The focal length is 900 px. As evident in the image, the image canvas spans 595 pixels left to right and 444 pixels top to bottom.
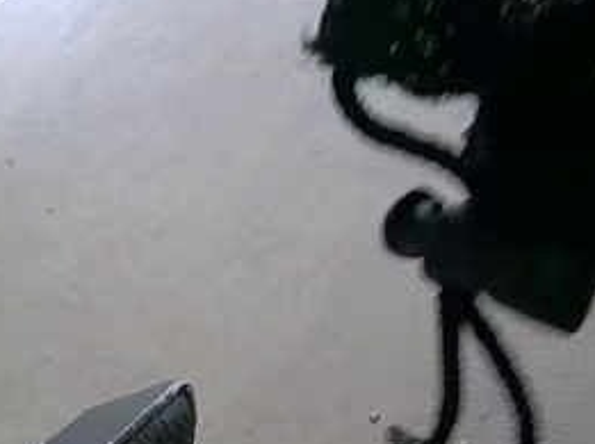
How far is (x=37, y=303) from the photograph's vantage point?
0.238 meters

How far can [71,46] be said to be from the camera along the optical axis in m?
0.310

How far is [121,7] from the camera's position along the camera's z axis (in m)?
0.302

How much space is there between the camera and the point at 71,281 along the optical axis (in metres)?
0.233

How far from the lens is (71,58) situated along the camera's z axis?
12.03 inches

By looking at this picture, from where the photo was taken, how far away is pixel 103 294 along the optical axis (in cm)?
22.1
